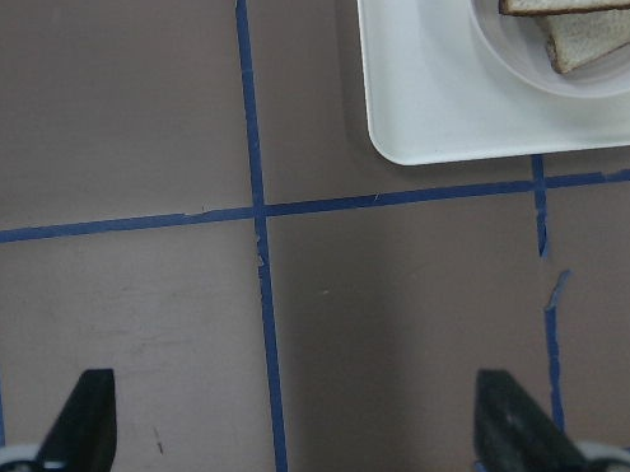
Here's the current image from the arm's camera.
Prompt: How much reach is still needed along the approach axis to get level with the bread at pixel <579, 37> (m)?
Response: 0.343 m

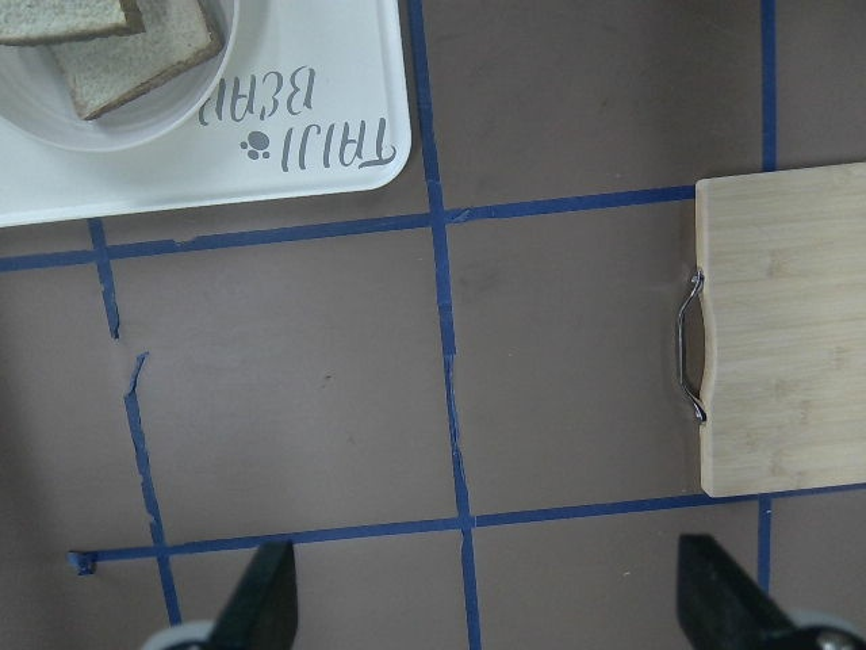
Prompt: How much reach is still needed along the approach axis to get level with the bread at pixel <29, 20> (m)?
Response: 0.252 m

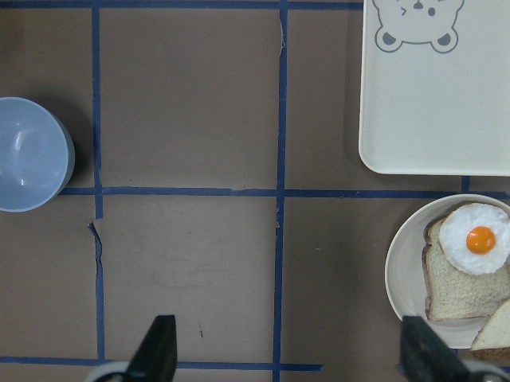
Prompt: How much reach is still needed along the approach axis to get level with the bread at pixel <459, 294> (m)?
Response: 0.301 m

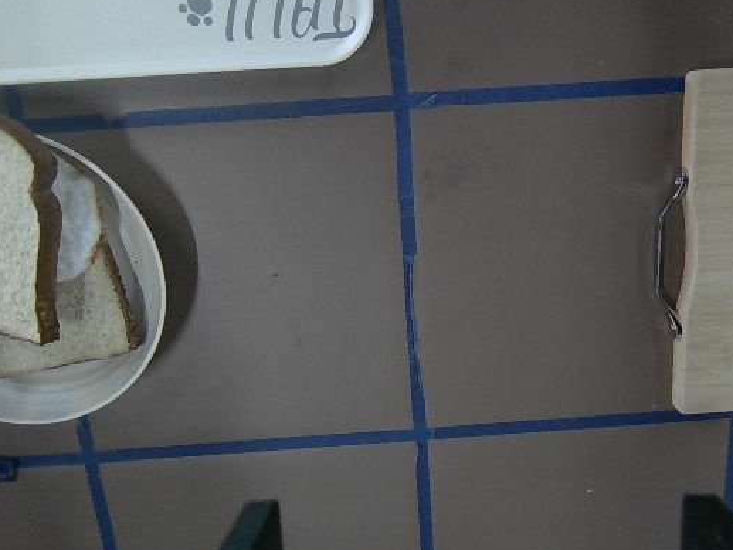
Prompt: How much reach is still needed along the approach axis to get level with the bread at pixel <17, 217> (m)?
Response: 0.230 m

